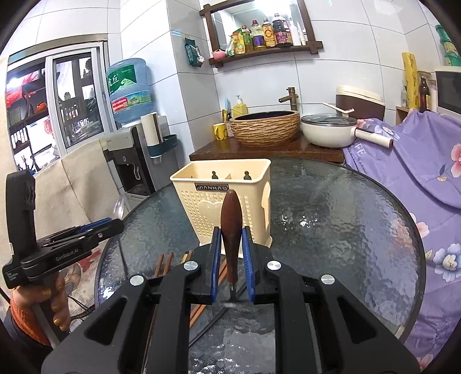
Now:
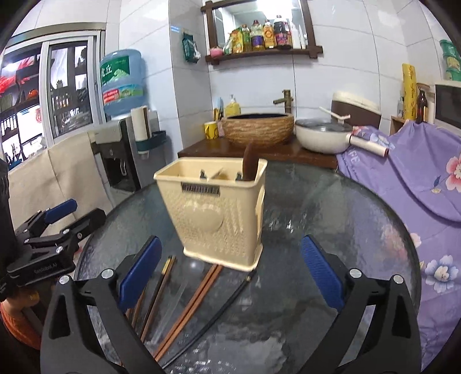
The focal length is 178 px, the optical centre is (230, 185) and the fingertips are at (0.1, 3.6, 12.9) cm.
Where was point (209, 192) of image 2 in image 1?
[219, 191]
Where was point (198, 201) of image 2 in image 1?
[211, 199]
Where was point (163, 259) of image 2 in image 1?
[180, 255]
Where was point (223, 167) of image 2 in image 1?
[232, 167]
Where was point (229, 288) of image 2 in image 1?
[239, 279]
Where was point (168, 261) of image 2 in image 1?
[185, 256]
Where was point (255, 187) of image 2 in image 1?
[260, 182]
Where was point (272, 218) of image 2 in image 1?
[281, 213]
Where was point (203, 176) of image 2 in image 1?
[214, 176]
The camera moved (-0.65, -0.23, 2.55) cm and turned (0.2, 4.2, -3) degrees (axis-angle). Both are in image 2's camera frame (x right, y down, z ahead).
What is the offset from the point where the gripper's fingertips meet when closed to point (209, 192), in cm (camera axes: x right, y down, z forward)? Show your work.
Match in image 1: (219, 191)
Lens distortion: small
Without the rotation = (219, 191) rotated by (-0.2, -4.2, 3) degrees = (206, 191)
Parallax in x = 206 − 209 = -3 px, too small to triangulate
Depth ≈ 20.4 cm
Right of the camera = (x − centre x) × depth / focal length = (209 − 230) × 20.4 / 178 = -2.4 cm
Down from the camera = (y − centre y) × depth / focal length = (192 − 185) × 20.4 / 178 = 0.8 cm
Offset = (right, down, depth) − fingertips = (-2.4, 0.8, 20.4) − (0.1, 3.6, 12.9) = (-2.5, -2.8, 7.5) cm
Would closing now pinch that exact spot? no
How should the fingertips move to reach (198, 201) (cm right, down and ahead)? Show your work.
Match in image 1: (211, 199)
Lens distortion: small
Without the rotation = (211, 199) rotated by (-0.2, -4.2, 3) degrees = (197, 198)
Parallax in y = 198 − 201 = -3 px, too small to triangulate
Depth ≈ 21.8 cm
Right of the camera = (x − centre x) × depth / focal length = (198 − 230) × 21.8 / 178 = -3.9 cm
Down from the camera = (y − centre y) × depth / focal length = (201 − 185) × 21.8 / 178 = 2.0 cm
Offset = (right, down, depth) − fingertips = (-3.9, 2.0, 21.8) − (0.1, 3.6, 12.9) = (-4.0, -1.6, 8.9) cm
Would closing now pinch that exact spot? no
